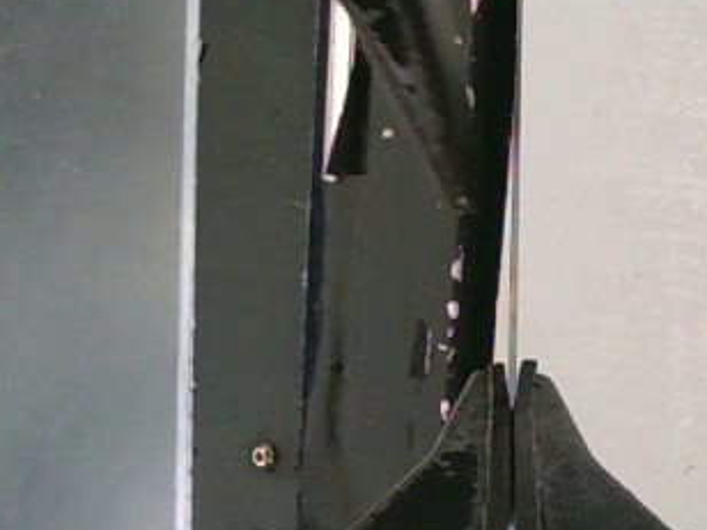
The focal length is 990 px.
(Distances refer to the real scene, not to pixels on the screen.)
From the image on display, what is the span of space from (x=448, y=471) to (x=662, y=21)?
197 mm

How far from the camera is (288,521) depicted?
0.368 meters

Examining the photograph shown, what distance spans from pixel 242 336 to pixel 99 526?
133mm

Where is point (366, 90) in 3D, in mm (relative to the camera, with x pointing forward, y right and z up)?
(332, 5, 57)

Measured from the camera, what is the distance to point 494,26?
298 mm

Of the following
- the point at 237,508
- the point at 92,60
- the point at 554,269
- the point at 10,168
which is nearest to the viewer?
the point at 554,269

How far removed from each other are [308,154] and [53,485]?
0.718ft

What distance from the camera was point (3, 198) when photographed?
1.541ft

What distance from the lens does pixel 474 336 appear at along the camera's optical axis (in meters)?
0.314

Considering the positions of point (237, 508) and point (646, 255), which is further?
point (237, 508)

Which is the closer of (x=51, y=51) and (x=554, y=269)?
(x=554, y=269)

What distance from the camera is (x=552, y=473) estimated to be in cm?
10.1

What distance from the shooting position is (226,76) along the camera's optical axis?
1.208 feet

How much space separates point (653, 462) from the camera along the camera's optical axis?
0.906 ft

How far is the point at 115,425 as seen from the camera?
434 millimetres

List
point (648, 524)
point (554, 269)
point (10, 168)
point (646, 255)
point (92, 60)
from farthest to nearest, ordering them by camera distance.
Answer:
point (10, 168) > point (92, 60) > point (554, 269) > point (646, 255) > point (648, 524)

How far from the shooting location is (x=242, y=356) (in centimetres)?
37.7

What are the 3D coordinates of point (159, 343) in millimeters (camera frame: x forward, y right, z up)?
(409, -74, -31)

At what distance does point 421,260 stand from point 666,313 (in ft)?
0.280

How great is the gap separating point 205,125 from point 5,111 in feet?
0.425

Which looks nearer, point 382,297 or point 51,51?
point 382,297

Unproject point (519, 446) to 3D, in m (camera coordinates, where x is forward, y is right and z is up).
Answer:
(0.109, 0.019, -0.020)

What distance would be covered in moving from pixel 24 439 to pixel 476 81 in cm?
28.9
